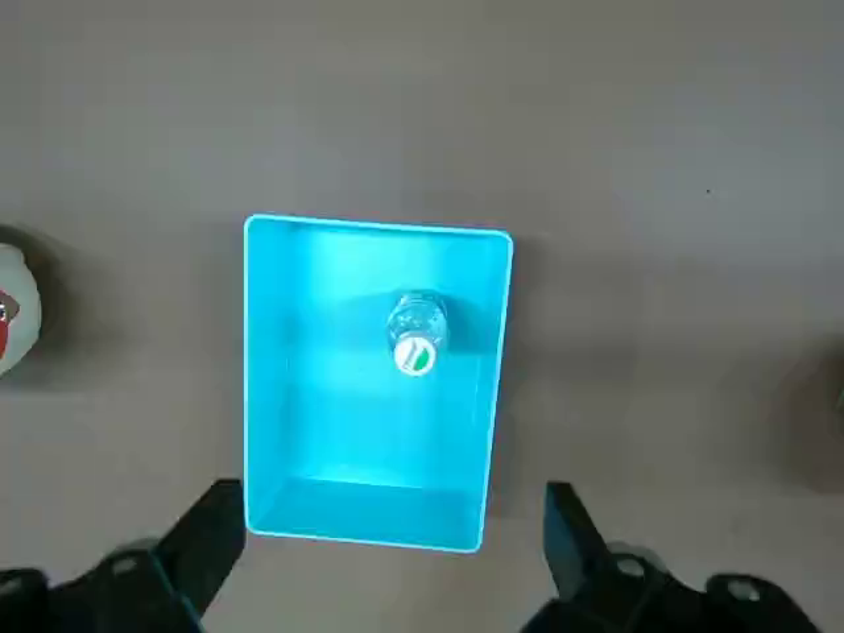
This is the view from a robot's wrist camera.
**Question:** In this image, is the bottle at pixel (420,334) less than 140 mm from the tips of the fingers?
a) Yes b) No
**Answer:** b)

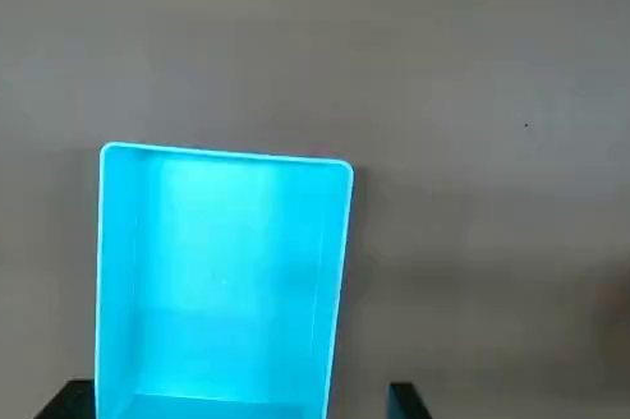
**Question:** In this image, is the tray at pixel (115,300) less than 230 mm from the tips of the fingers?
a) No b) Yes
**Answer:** a)

